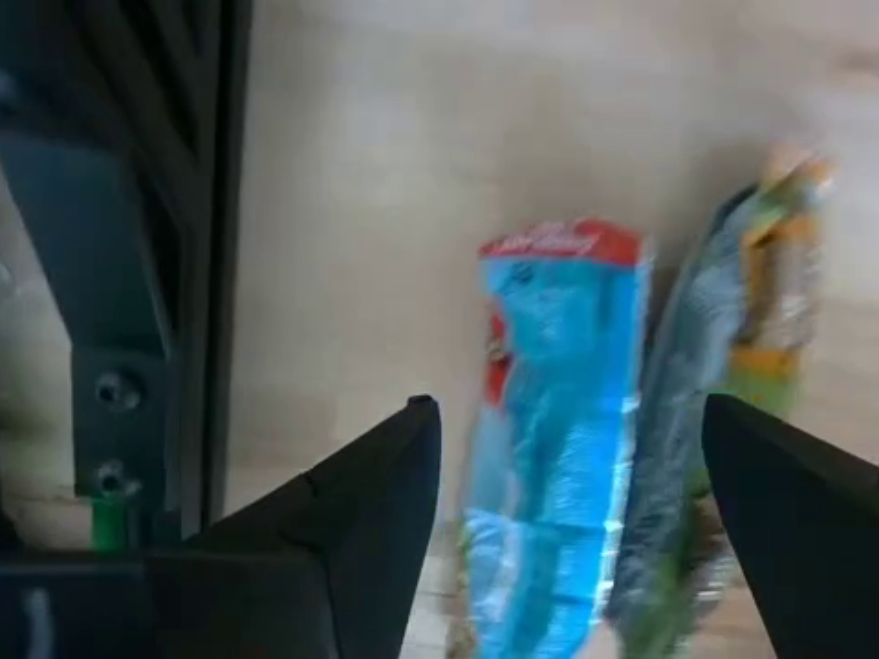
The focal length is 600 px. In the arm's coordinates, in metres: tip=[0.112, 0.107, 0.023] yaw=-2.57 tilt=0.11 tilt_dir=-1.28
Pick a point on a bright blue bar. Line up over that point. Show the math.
Bright blue bar: pixel (552, 421)
Spot straight below the gripper: (585, 419)
Error right in the picture ≈ -0.006 m
Error up in the picture ≈ -0.002 m
Picture right, in the arm's axes = (cos(yaw), sin(yaw)) = (cos(-2.57), sin(-2.57)) = (-0.841, -0.541)
Picture up, in the arm's axes = (-sin(yaw), cos(yaw)) = (0.541, -0.841)
Move = error right × picture right + error up × picture up = -0.006 × (-0.841, -0.541) + (-0.002) × (0.541, -0.841) = (0.004, 0.005) m
Target = tip + move = (0.112, 0.107) + (0.004, 0.005) = (0.116, 0.112) m
Length of the move = √(0.004² + 0.005²) = 0.006 m
Lined up to begin with (within 0.02 m)? 0.006 < 0.02, so yes
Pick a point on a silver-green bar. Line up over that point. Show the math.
Silver-green bar: pixel (726, 367)
Spot straight below the gripper: (585, 419)
Error right in the picture ≈ 0.030 m
Error up in the picture ≈ 0.007 m
Picture right, in the arm's axes = (cos(yaw), sin(yaw)) = (cos(-2.57), sin(-2.57)) = (-0.841, -0.541)
Picture up, in the arm's axes = (-sin(yaw), cos(yaw)) = (0.541, -0.841)
Move = error right × picture right + error up × picture up = 0.030 × (-0.841, -0.541) + 0.007 × (0.541, -0.841) = (-0.021, -0.022) m
Target = tip + move = (0.112, 0.107) + (-0.021, -0.022) = (0.091, 0.085) m
Length of the move = √((-0.021)² + (-0.022)²) = 0.030 m
Lined up to begin with (within 0.02 m)? 0.030 ≥ 0.02, so no
